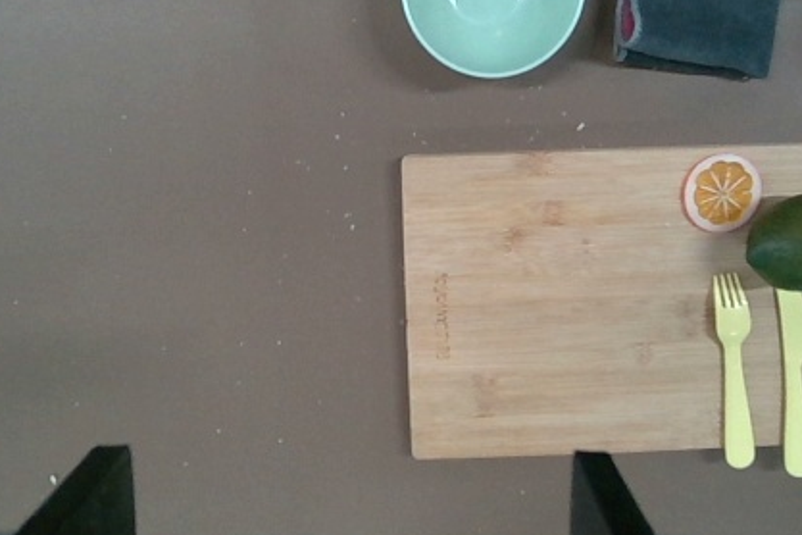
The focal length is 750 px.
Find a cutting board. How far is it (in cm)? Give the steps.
Location: (560, 270)
Opposite edges: (624, 148), (633, 450)
Size in the image = sqrt((633 - 624)^2 + (450 - 148)^2) = 302 px
True size ≈ 23.7 cm
Distance = focal length * true size / size in the image = 750 * 23.7 / 302 = 58.9 cm
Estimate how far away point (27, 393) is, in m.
0.58
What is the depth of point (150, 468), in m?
0.60
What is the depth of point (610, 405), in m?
0.57
